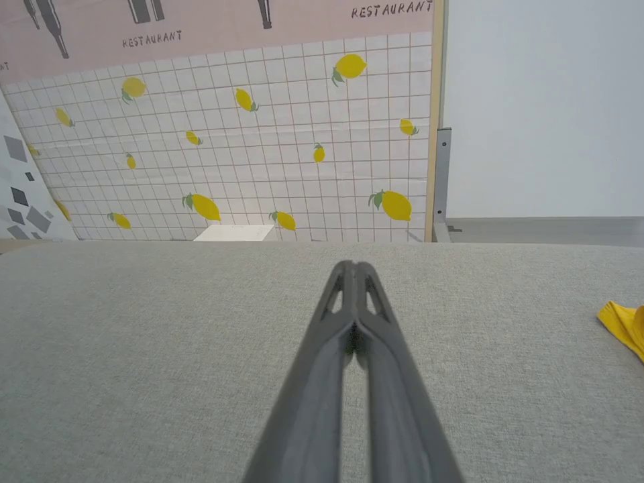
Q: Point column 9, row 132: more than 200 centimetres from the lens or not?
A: No
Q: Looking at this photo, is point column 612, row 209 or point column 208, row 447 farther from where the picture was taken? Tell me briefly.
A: Probably point column 612, row 209.
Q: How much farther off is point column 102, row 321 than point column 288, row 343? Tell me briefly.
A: The gap is 5.8 centimetres.
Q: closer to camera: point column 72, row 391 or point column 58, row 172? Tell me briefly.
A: Point column 72, row 391, by the look of it.
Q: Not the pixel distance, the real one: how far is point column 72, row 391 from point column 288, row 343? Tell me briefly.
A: It's about 17.4 centimetres.
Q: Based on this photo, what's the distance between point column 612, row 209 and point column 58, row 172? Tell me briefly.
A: Around 177.8 centimetres.
